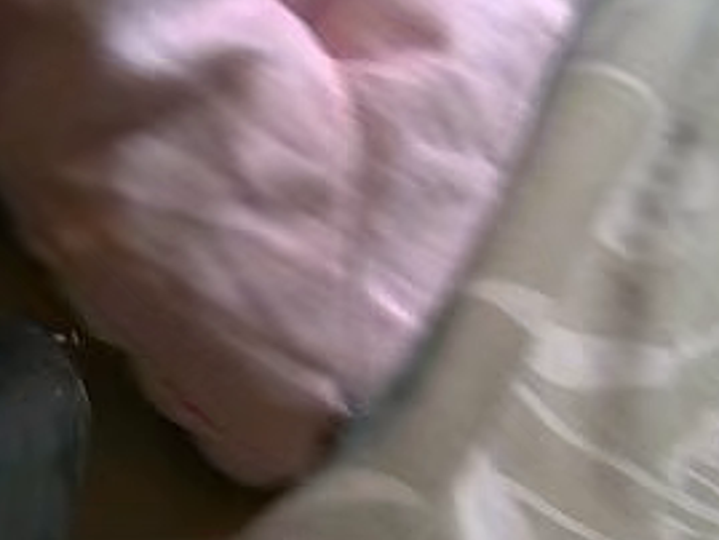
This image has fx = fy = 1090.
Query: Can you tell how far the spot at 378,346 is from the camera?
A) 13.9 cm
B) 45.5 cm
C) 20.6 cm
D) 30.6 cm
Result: A)
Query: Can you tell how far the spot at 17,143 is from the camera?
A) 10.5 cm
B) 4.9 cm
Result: A)
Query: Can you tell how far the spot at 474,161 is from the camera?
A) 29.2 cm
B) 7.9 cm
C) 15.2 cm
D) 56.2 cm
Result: C)
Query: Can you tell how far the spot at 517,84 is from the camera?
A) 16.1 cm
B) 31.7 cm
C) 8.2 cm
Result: A)
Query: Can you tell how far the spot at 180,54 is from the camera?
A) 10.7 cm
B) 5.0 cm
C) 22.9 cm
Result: A)
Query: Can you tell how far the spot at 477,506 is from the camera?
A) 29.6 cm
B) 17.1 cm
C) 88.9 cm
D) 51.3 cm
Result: B)
